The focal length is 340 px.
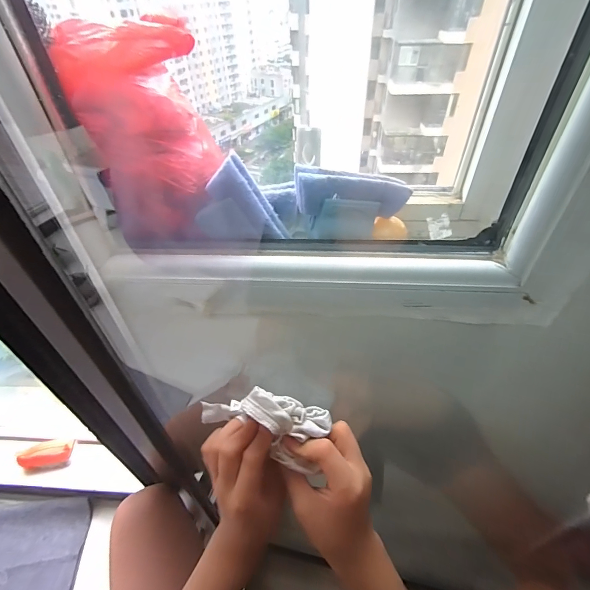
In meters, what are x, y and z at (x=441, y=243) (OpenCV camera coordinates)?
(0.146, -0.051, 0.334)

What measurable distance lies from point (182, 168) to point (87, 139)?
81 millimetres

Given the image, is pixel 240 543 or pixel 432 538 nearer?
pixel 240 543

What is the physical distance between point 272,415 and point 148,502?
1.271 feet

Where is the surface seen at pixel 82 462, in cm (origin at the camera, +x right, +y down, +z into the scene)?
(-57.4, 45.4, 90.6)

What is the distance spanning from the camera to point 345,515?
25.7 centimetres

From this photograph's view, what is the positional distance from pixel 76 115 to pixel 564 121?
37.9 centimetres

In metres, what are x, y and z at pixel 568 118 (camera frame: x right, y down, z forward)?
(0.190, -0.122, 0.232)

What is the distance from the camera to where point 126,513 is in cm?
48.4

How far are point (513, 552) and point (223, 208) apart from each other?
87.4 centimetres

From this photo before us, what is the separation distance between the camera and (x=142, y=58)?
26.4 centimetres

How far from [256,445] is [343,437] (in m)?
0.073

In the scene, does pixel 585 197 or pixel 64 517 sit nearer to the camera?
pixel 585 197

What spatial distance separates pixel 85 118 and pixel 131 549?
0.540m

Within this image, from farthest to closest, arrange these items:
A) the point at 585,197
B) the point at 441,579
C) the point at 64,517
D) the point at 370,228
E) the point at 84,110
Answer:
the point at 64,517
the point at 441,579
the point at 370,228
the point at 84,110
the point at 585,197

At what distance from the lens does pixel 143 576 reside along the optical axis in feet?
1.503

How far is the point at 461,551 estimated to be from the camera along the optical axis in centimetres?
69.3

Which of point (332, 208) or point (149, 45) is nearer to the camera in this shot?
point (149, 45)

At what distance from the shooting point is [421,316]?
0.341m

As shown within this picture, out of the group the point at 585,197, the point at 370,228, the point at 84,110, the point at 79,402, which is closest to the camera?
the point at 585,197

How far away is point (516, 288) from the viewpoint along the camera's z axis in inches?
12.23

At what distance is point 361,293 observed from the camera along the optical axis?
343 mm

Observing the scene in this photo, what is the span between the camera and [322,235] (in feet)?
1.162
